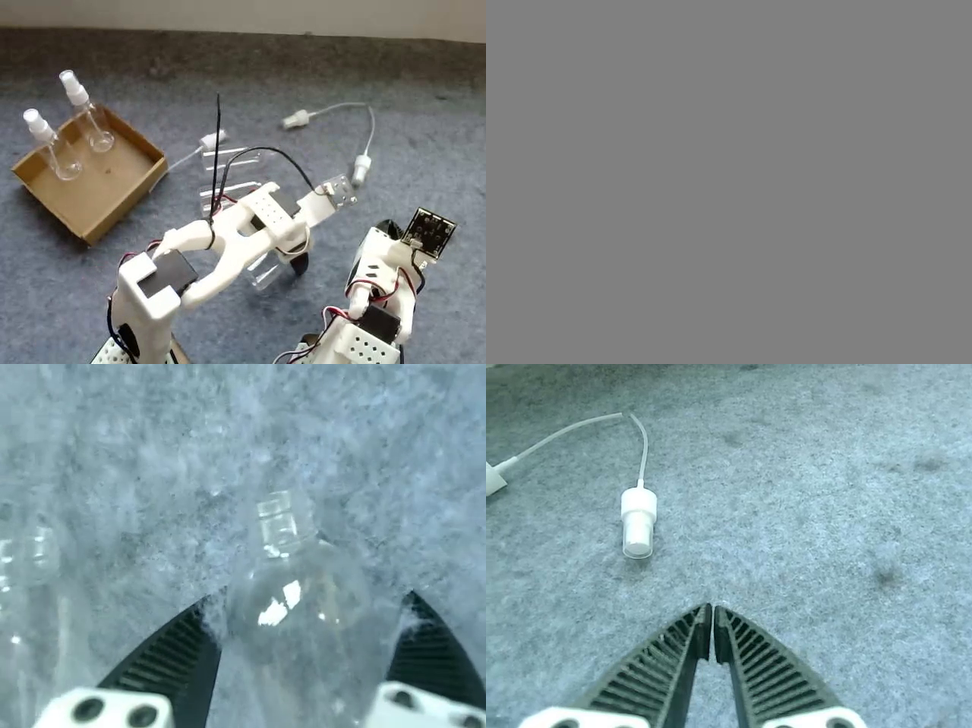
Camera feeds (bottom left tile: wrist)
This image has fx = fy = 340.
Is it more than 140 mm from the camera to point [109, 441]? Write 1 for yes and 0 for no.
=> 0
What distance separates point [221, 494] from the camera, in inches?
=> Close to 4.4 in.
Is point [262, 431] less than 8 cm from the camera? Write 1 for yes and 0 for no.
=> 0
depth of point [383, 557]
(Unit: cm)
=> It's 11.3 cm away.
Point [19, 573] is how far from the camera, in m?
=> Roughly 0.128 m from the viewpoint.
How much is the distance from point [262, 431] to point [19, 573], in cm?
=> About 10.3 cm, straight-line.
